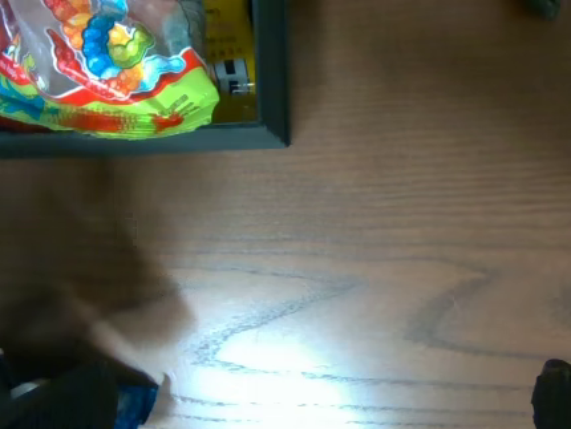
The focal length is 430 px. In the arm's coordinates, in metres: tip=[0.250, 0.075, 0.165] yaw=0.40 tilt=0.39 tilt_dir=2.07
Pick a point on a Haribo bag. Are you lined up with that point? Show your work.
Haribo bag: pixel (97, 73)
Going straight down, the gripper lands at: (335, 280)
Error right in the picture ≈ -0.094 m
Error up in the picture ≈ 0.096 m
Picture right, in the arm's axes = (cos(yaw), sin(yaw)) = (cos(0.40), sin(0.40)) = (0.921, 0.389)
Picture up, in the arm's axes = (-sin(yaw), cos(yaw)) = (-0.389, 0.921)
Move = error right × picture right + error up × picture up = -0.094 × (0.921, 0.389) + 0.096 × (-0.389, 0.921) = (-0.124, 0.052) m
Target = tip + move = (0.250, 0.075) + (-0.124, 0.052) = (0.126, 0.127) m
Length of the move = √((-0.124)² + 0.052²) = 0.134 m
Lined up (within 0.02 m)? 0.134 ≥ 0.02, so no
